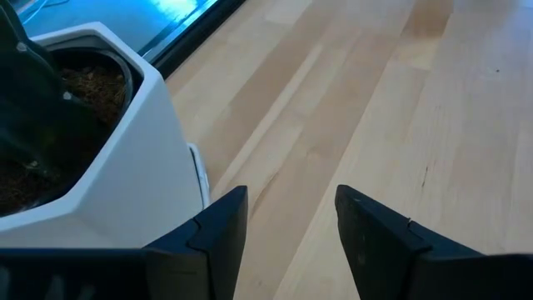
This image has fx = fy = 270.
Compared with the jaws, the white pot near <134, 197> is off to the left.
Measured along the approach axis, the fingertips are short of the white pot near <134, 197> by 2.6 centimeters.
